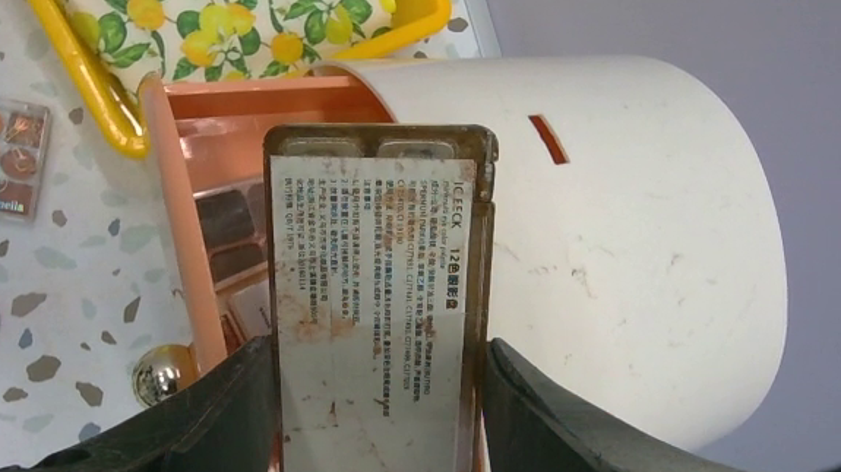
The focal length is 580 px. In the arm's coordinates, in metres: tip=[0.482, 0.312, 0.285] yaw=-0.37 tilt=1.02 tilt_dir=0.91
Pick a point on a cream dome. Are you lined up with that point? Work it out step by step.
Cream dome: pixel (636, 244)
Spot straight below the gripper: (379, 349)
Offset right in the picture ≈ 0.106 m
Offset up in the picture ≈ 0.035 m
Picture right, in the arm's axes = (cos(yaw), sin(yaw)) = (cos(-0.37), sin(-0.37)) = (0.932, -0.362)
Picture up, in the arm's axes = (-sin(yaw), cos(yaw)) = (0.362, 0.932)
Move = offset right × picture right + offset up × picture up = 0.106 × (0.932, -0.362) + 0.035 × (0.362, 0.932) = (0.111, -0.006) m
New position = tip + move = (0.482, 0.312) + (0.111, -0.006) = (0.593, 0.306) m
Distance to move = √(0.111² + (-0.006)²) = 0.111 m
Lined up (within 0.02 m)? 0.111 ≥ 0.02, so no
